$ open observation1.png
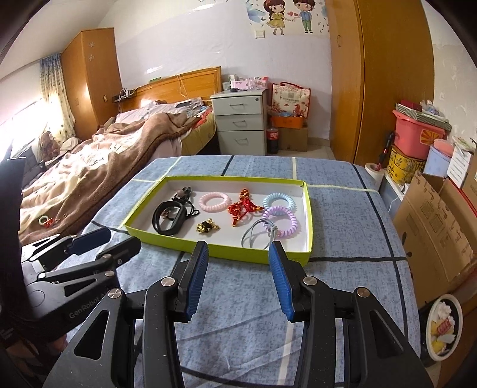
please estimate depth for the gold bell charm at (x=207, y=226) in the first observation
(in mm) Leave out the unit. 269
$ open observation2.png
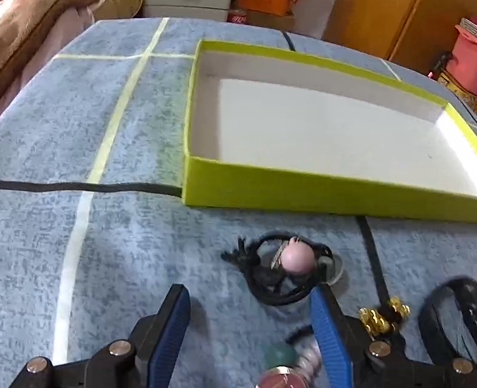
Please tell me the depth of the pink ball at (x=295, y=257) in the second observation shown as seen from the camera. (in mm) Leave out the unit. 123
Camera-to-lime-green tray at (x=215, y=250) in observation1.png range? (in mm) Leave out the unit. 221
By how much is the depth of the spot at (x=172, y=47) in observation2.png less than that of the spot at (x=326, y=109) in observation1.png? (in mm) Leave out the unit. 1184
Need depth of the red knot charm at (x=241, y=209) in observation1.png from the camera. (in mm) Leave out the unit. 303
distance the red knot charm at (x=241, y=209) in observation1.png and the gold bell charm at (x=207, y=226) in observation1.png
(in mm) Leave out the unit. 66
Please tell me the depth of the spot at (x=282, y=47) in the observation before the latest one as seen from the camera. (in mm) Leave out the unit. 1207
